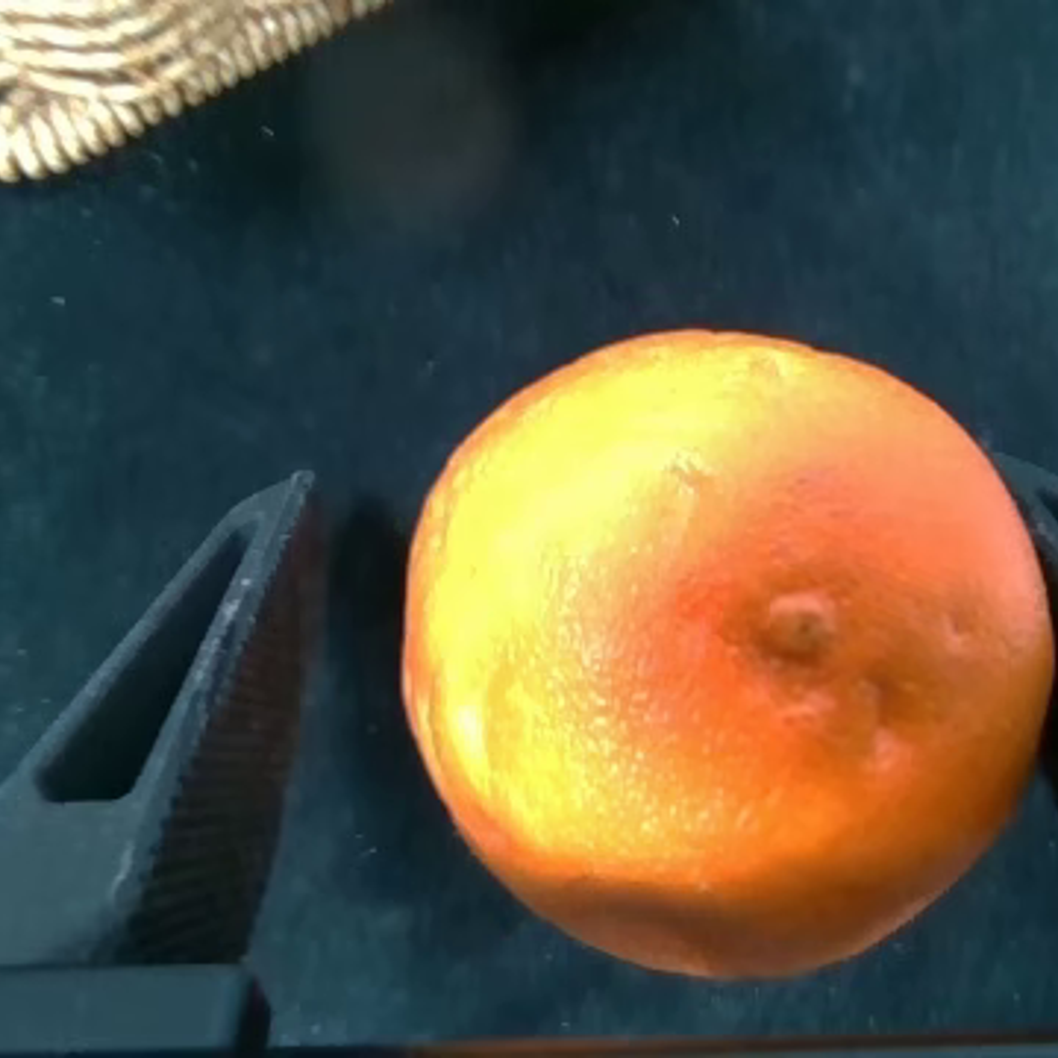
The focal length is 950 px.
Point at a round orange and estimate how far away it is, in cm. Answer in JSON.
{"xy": [730, 621], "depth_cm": 7.9}
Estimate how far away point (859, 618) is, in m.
0.080
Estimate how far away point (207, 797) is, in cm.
8.9
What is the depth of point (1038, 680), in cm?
9.1
